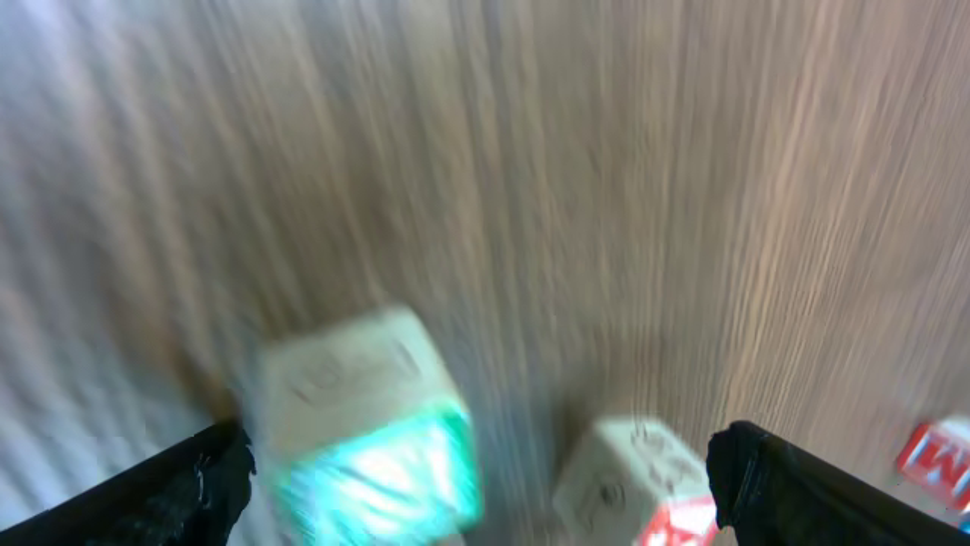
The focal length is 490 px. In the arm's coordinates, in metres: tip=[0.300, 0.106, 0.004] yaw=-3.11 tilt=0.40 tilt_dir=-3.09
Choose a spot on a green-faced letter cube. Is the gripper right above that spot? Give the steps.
Green-faced letter cube: pixel (366, 433)
Where the gripper would land: (446, 384)
Gap right in the picture ≈ -0.021 m
Gap up in the picture ≈ 0.019 m, ignoring height (the point only appears below the landing spot because of the viewpoint)
Picture right, in the arm's axes = (cos(yaw), sin(yaw)) = (cos(-3.11), sin(-3.11)) = (-1.000, -0.032)
Picture up, in the arm's axes = (-sin(yaw), cos(yaw)) = (0.032, -1.000)
Move = gap right · picture right + gap up · picture up = -0.021 · (-1.000, -0.032) + 0.019 · (0.032, -1.000) = (0.022, -0.018) m
New position = tip + move = (0.300, 0.106) + (0.022, -0.018) = (0.322, 0.088) m
Distance to move = √(0.022² + (-0.018)²) = 0.028 m
Lined up (within 0.02 m)? 0.028 ≥ 0.02, so no
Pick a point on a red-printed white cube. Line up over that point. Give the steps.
Red-printed white cube: pixel (629, 486)
Where the gripper would land: (446, 384)
Gap right in the picture ≈ 0.039 m
Gap up in the picture ≈ -0.027 m
Picture right, in the arm's axes = (cos(yaw), sin(yaw)) = (cos(-3.11), sin(-3.11)) = (-1.000, -0.032)
Picture up, in the arm's axes = (-sin(yaw), cos(yaw)) = (0.032, -1.000)
Move = gap right · picture right + gap up · picture up = 0.039 · (-1.000, -0.032) + (-0.027) · (0.032, -1.000) = (-0.040, 0.026) m
New position = tip + move = (0.300, 0.106) + (-0.040, 0.026) = (0.260, 0.132) m
Distance to move = √((-0.040)² + 0.026²) = 0.048 m
Lined up before moving (within 0.02 m)? 0.048 ≥ 0.02, so no
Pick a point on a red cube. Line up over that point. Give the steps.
Red cube: pixel (940, 457)
Where the gripper would land: (446, 384)
Gap right in the picture ≈ 0.247 m
Gap up in the picture ≈ -0.110 m
Picture right, in the arm's axes = (cos(yaw), sin(yaw)) = (cos(-3.11), sin(-3.11)) = (-1.000, -0.032)
Picture up, in the arm's axes = (-sin(yaw), cos(yaw)) = (0.032, -1.000)
Move = gap right · picture right + gap up · picture up = 0.247 · (-1.000, -0.032) + (-0.110) · (0.032, -1.000) = (-0.251, 0.102) m
New position = tip + move = (0.300, 0.106) + (-0.251, 0.102) = (0.049, 0.208) m
Distance to move = √((-0.251)² + 0.102²) = 0.271 m
Lined up before moving (within 0.02 m)? 0.271 ≥ 0.02, so no
